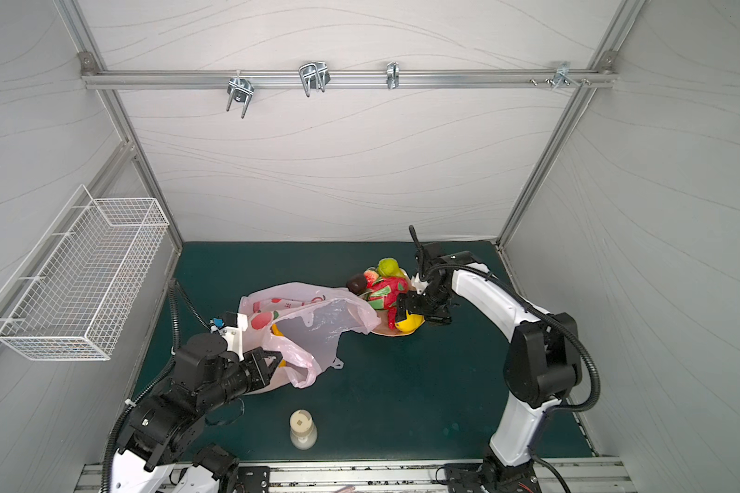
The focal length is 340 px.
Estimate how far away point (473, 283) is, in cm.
63.1
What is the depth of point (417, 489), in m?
0.749
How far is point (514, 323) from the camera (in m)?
0.528
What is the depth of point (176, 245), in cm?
125.1
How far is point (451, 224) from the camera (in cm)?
122.3
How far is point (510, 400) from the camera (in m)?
0.586
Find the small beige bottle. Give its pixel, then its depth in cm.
(304, 433), 73.7 cm
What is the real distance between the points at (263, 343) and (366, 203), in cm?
69.5
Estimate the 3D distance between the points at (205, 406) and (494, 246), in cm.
113.9
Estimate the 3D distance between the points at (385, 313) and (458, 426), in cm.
35.3
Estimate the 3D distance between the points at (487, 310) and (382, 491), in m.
0.466
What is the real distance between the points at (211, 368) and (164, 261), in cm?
86.8
